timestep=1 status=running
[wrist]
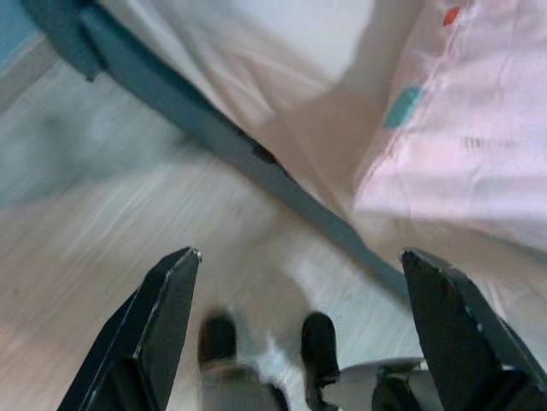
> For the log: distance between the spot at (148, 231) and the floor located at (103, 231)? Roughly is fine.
A string stretched from the spot at (148, 231) to the floor located at (103, 231) would measure 8 centimetres.
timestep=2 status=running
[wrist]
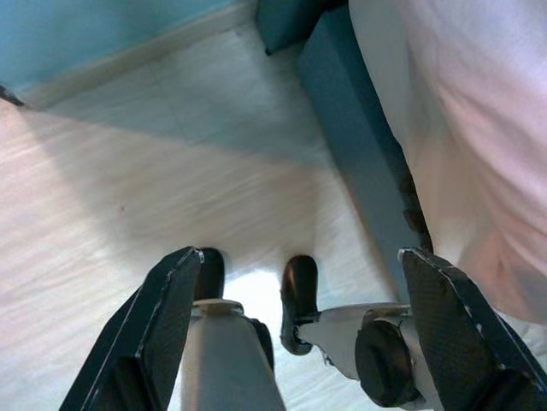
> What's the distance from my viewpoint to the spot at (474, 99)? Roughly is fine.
The scene depth at the spot at (474, 99) is 23 centimetres.
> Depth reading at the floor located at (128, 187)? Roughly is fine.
Looking through the camera, the floor located at (128, 187) is about 65 centimetres away.
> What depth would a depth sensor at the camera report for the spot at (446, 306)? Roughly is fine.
The scene depth at the spot at (446, 306) is 8 centimetres.
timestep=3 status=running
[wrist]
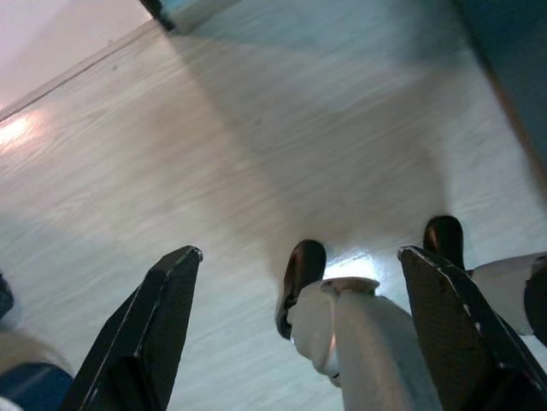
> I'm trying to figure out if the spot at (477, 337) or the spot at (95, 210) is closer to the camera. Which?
Of the spot at (477, 337) and the spot at (95, 210), the camera is closer to the spot at (477, 337).
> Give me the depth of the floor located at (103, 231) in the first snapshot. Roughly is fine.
The depth of the floor located at (103, 231) in the first snapshot is 64 centimetres.
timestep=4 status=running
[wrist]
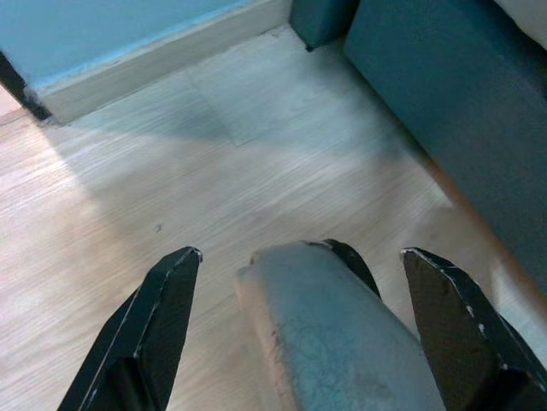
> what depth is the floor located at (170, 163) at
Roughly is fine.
The camera sees the floor located at (170, 163) at a depth of 51 centimetres.
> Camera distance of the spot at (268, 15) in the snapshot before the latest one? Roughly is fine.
The camera sees the spot at (268, 15) in the snapshot before the latest one at a depth of 63 centimetres.
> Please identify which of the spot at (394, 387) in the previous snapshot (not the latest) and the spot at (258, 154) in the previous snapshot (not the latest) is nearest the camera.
The spot at (394, 387) in the previous snapshot (not the latest) and the spot at (258, 154) in the previous snapshot (not the latest) differ in depth, and the closer of them is the spot at (394, 387) in the previous snapshot (not the latest).
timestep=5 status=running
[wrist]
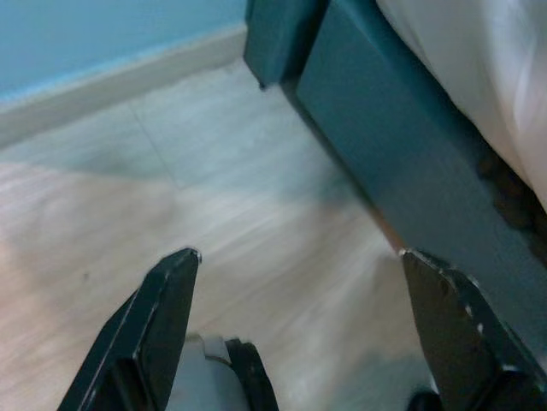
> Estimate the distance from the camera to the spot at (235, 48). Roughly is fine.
In this image, the depth of the spot at (235, 48) is roughly 60 centimetres.
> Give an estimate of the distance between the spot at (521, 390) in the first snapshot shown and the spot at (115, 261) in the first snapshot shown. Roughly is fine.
distance from the spot at (521, 390) in the first snapshot shown to the spot at (115, 261) in the first snapshot shown is roughly 67 centimetres
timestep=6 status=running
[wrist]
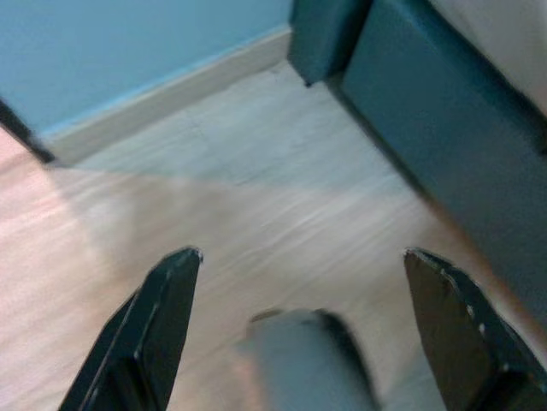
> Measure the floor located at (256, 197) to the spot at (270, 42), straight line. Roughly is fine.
The floor located at (256, 197) and the spot at (270, 42) sit about 27 centimetres from each other.
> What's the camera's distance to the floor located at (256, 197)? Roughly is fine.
From the lens, the floor located at (256, 197) is about 56 centimetres away.
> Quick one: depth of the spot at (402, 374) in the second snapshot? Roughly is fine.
From the lens, the spot at (402, 374) in the second snapshot is about 29 centimetres away.
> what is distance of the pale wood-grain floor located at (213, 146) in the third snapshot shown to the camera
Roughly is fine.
The distance from the camera to the pale wood-grain floor located at (213, 146) in the third snapshot shown is 63 centimetres.
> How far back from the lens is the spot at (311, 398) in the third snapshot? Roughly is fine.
The range from the camera to the spot at (311, 398) in the third snapshot is 63 centimetres.
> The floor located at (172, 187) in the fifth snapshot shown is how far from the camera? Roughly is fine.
In camera coordinates, the floor located at (172, 187) in the fifth snapshot shown has a depth of 52 centimetres.
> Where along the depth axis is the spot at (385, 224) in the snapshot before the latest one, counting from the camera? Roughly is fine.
The camera sees the spot at (385, 224) in the snapshot before the latest one at a depth of 59 centimetres.
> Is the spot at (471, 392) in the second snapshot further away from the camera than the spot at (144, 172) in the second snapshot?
No
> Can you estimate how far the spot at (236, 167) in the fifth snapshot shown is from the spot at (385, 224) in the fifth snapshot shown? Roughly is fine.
The segment joining the spot at (385, 224) in the fifth snapshot shown and the spot at (236, 167) in the fifth snapshot shown has a length of 26 centimetres.
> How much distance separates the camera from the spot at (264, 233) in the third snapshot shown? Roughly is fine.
Looking through the camera, the spot at (264, 233) in the third snapshot shown is about 64 centimetres away.
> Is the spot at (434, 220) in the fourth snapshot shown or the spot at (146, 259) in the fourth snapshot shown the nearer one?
Out of the spot at (434, 220) in the fourth snapshot shown and the spot at (146, 259) in the fourth snapshot shown, closest to the camera is the spot at (146, 259) in the fourth snapshot shown.
